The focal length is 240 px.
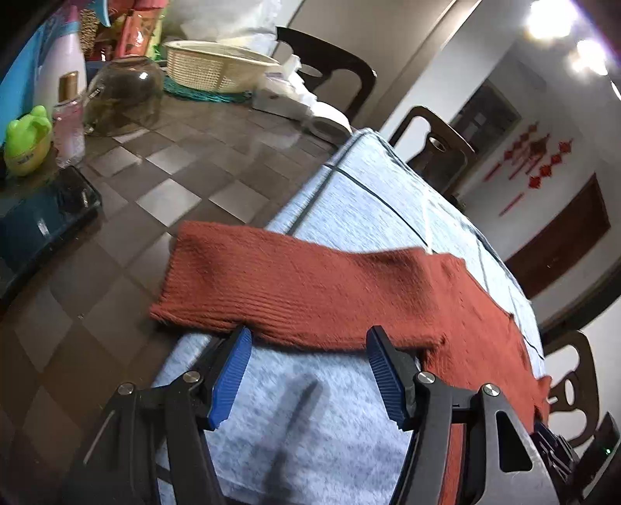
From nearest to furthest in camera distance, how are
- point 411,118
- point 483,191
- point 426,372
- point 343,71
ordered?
1. point 426,372
2. point 343,71
3. point 411,118
4. point 483,191

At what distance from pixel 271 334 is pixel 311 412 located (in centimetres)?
4.9

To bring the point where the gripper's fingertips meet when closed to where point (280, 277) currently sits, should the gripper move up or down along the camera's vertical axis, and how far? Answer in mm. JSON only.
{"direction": "up", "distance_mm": 28}

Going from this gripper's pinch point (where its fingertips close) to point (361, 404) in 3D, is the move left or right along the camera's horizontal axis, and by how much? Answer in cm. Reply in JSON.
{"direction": "right", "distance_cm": 3.4}

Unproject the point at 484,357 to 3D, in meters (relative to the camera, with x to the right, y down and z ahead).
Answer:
(0.211, 0.108, 0.212)

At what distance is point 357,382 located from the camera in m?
0.14

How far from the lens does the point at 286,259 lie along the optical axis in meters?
0.16

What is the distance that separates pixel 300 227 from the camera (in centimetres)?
18.9

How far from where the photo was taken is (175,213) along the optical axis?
6.15 inches

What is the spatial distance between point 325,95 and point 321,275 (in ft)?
2.26

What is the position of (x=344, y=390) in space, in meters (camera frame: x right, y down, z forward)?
(0.023, 0.074, 0.130)

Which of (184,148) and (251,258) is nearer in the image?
(251,258)

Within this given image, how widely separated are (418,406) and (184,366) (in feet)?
0.34

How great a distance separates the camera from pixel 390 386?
0.269ft

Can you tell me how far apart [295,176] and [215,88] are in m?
0.23

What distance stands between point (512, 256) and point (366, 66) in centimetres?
229.5

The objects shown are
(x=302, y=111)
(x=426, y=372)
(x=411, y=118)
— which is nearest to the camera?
(x=426, y=372)

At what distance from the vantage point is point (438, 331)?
0.16 m

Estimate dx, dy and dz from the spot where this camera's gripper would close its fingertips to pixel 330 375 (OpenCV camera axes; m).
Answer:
(0.014, 0.030, 0.001)

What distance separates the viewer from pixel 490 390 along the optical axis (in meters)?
0.06

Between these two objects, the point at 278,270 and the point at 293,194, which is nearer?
the point at 278,270

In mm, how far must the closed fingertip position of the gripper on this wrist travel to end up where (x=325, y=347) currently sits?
18

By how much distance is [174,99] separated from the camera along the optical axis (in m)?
0.26

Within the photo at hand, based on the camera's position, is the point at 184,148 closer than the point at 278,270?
No

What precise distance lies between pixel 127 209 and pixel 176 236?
0.05m

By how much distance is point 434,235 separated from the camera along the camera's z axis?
323 millimetres

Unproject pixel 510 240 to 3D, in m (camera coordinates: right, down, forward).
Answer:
(2.098, -0.270, 1.795)
